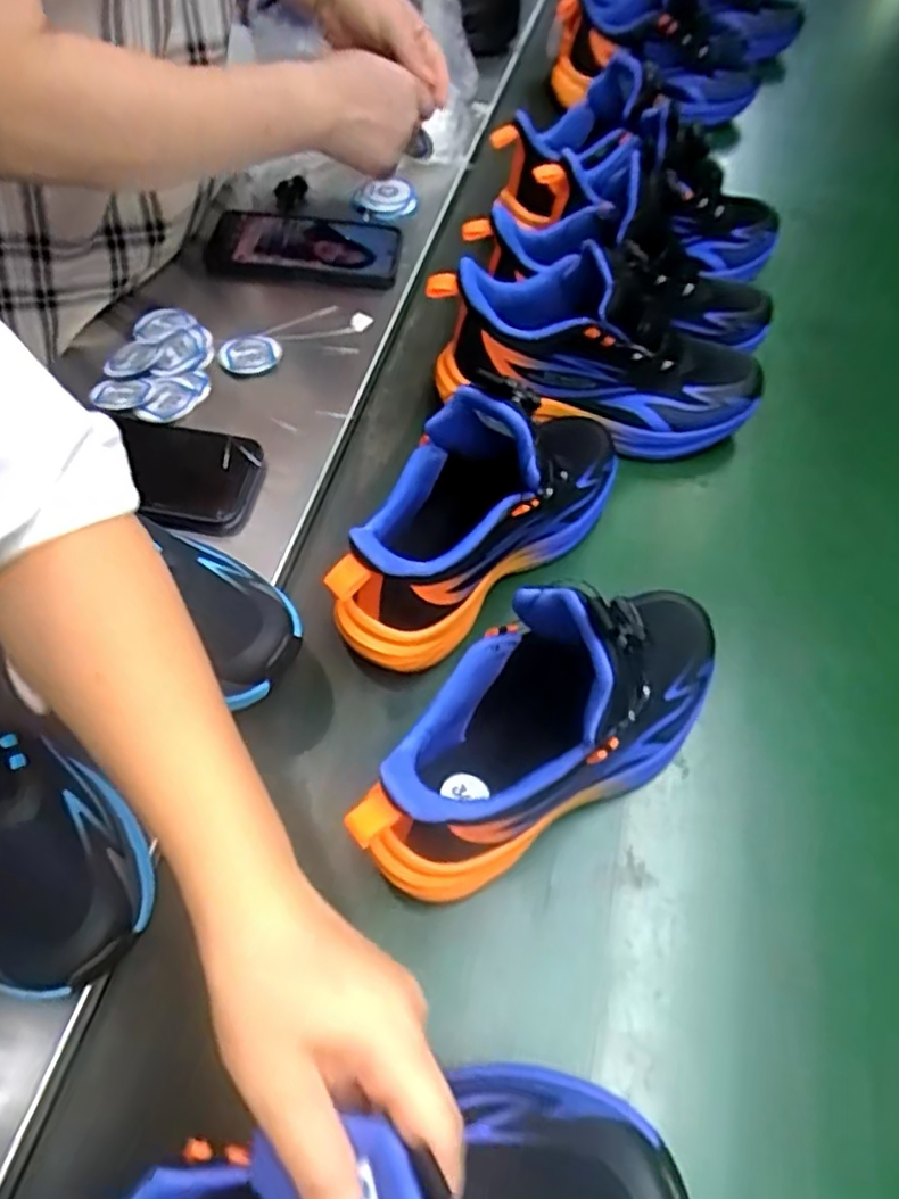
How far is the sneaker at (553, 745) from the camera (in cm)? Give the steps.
Opposite edges: (671, 591), (411, 898)
Actual size parallel to the image plane: about 21.4 cm
Size in the image = sqrt((671 - 411)^2 + (898 - 591)^2) = 402 px
Focal length: about 760 px
Depth = focal length * actual size / size in the image = 760 * 21.4 / 402 = 40.5 cm
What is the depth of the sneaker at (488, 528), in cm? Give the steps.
Opposite edges: (559, 417), (383, 669)
Actual size parallel to the image plane: about 18.9 cm
Size in the image = sqrt((559 - 383)^2 + (669 - 417)^2) = 307 px
Depth = focal length * actual size / size in the image = 760 * 18.9 / 307 = 46.8 cm
